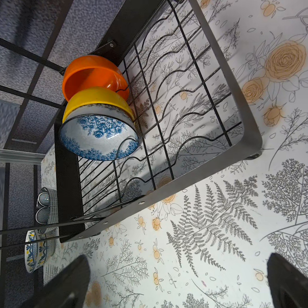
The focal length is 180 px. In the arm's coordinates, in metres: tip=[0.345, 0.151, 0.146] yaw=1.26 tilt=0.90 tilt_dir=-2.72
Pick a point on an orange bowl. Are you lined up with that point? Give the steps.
Orange bowl: at (95, 74)
Spot straight below the gripper: (258, 227)
Gap right in the image: about -0.254 m
Gap up in the image: about 0.240 m
Image right, in the arm's axes = (cos(yaw), sin(yaw)) = (cos(1.26), sin(1.26)) = (0.306, 0.952)
Image up, in the arm's axes = (-sin(yaw), cos(yaw)) = (-0.952, 0.306)
Move = gap right * image right + gap up * image up = -0.254 * (0.306, 0.952) + 0.240 * (-0.952, 0.306) = (-0.306, -0.168) m
Goal = tip + move = (0.345, 0.151) + (-0.306, -0.168) = (0.039, -0.017) m
Distance to move = sqrt((-0.306)^2 + (-0.168)^2) = 0.349 m
Lined up (within 0.02 m)? 0.349 >= 0.02, so no
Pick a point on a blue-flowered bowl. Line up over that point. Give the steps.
Blue-flowered bowl: at (98, 136)
Spot straight below the gripper: (258, 227)
Gap right in the image: about -0.261 m
Gap up in the image: about 0.133 m
Image right, in the arm's axes = (cos(yaw), sin(yaw)) = (cos(1.26), sin(1.26)) = (0.306, 0.952)
Image up, in the arm's axes = (-sin(yaw), cos(yaw)) = (-0.952, 0.306)
Move = gap right * image right + gap up * image up = -0.261 * (0.306, 0.952) + 0.133 * (-0.952, 0.306) = (-0.206, -0.208) m
Goal = tip + move = (0.345, 0.151) + (-0.206, -0.208) = (0.139, -0.057) m
Distance to move = sqrt((-0.206)^2 + (-0.208)^2) = 0.293 m
Lined up before moving (within 0.02 m)? 0.293 >= 0.02, so no
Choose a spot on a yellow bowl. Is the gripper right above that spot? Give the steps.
Yellow bowl: at (98, 98)
Spot straight below the gripper: (258, 227)
Gap right in the image: about -0.184 m
Gap up in the image: about 0.162 m
Image right, in the arm's axes = (cos(yaw), sin(yaw)) = (cos(1.26), sin(1.26)) = (0.306, 0.952)
Image up, in the arm's axes = (-sin(yaw), cos(yaw)) = (-0.952, 0.306)
Move = gap right * image right + gap up * image up = -0.184 * (0.306, 0.952) + 0.162 * (-0.952, 0.306) = (-0.211, -0.126) m
Goal = tip + move = (0.345, 0.151) + (-0.211, -0.126) = (0.134, 0.025) m
Distance to move = sqrt((-0.211)^2 + (-0.126)^2) = 0.246 m
Lined up (within 0.02 m)? 0.246 >= 0.02, so no
